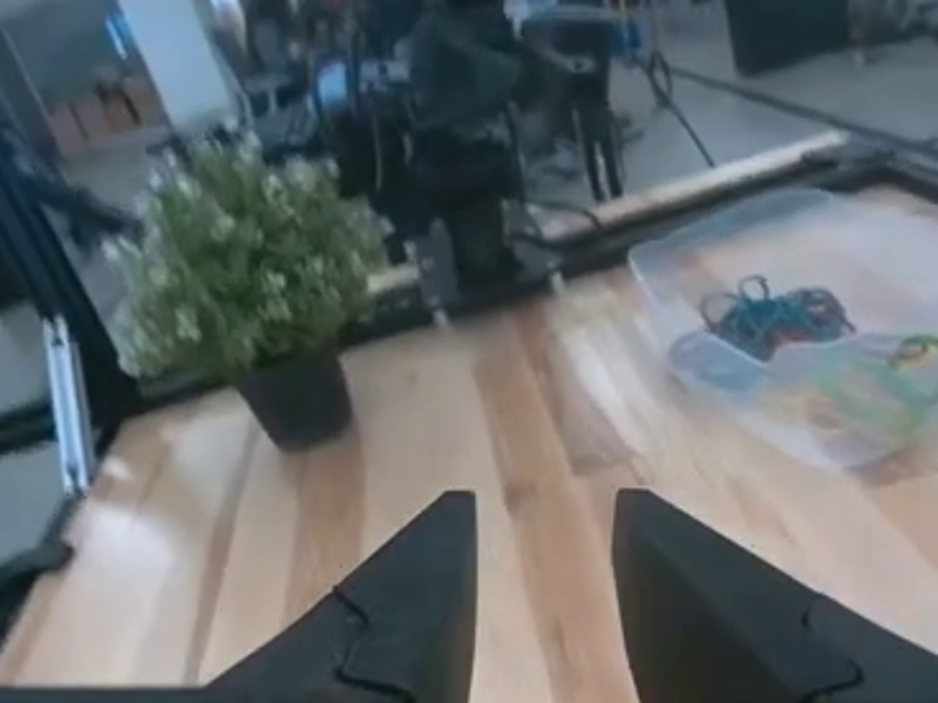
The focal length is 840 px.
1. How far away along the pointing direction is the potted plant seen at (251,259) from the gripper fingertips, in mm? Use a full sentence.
The remaining forward travel before the fingers are even with the potted plant seen at (251,259) is 411 mm.
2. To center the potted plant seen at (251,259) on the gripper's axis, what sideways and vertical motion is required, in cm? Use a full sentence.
In the gripper's own frame, pointing the fingers straight at the potted plant seen at (251,259) calls for a shift of 14.6 cm to the left and 5.6 cm down.
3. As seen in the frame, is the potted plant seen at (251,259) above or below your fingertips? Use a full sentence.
In the frame, the potted plant seen at (251,259) is above the fingertips.
